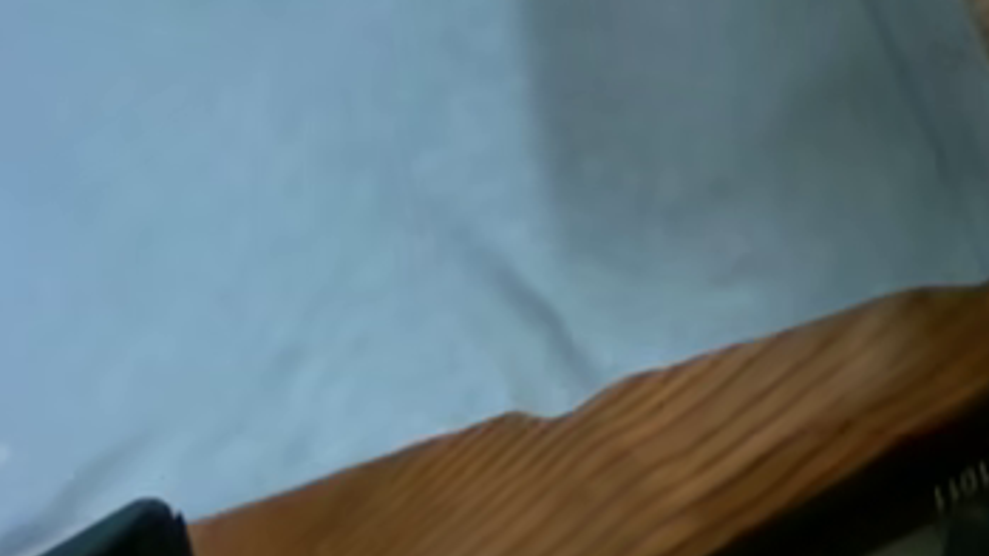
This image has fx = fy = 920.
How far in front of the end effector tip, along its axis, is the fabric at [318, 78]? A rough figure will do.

The fabric at [318, 78] is 12 cm ahead.

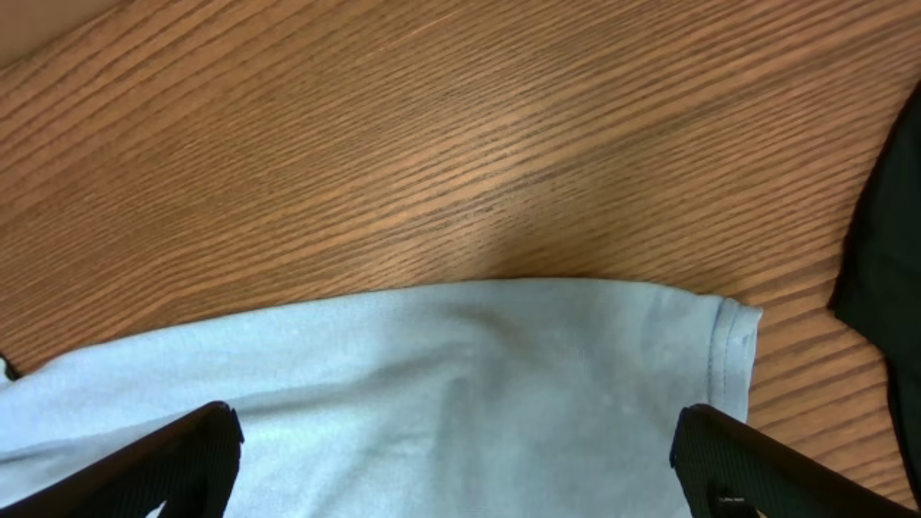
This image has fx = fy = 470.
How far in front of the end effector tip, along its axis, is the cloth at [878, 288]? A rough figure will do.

The cloth at [878, 288] is 10 cm ahead.

